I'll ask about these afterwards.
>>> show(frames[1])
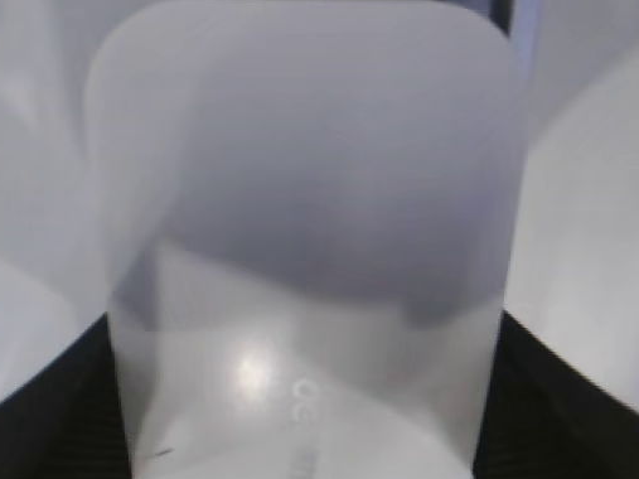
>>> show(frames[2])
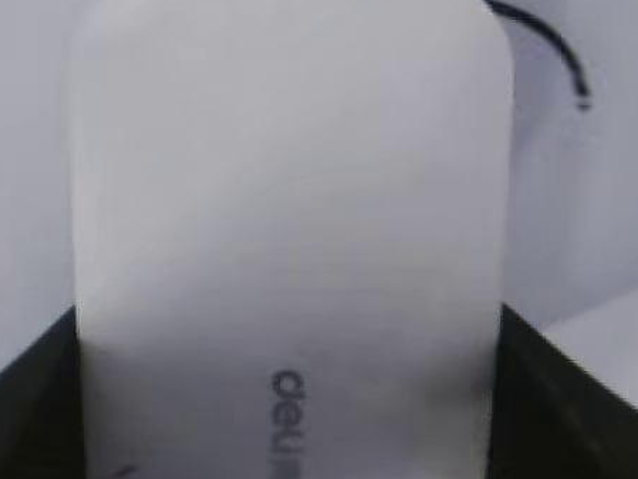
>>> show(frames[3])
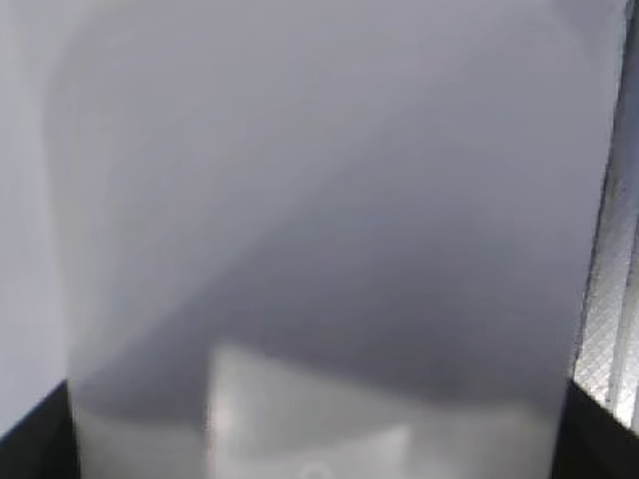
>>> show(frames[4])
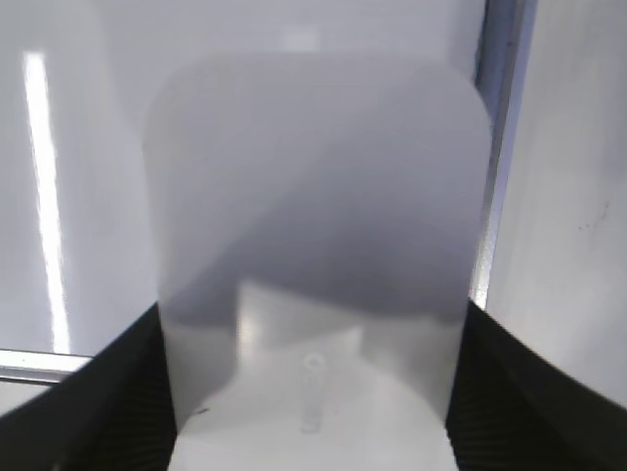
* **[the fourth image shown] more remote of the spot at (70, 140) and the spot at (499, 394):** spot at (70, 140)
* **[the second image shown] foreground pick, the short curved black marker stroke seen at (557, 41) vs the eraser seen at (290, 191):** eraser
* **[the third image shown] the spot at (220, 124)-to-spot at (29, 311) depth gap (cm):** 15.9
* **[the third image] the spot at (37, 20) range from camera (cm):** 22.5
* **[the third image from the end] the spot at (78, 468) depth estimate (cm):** 9.8
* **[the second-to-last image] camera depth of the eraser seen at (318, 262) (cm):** 10.0
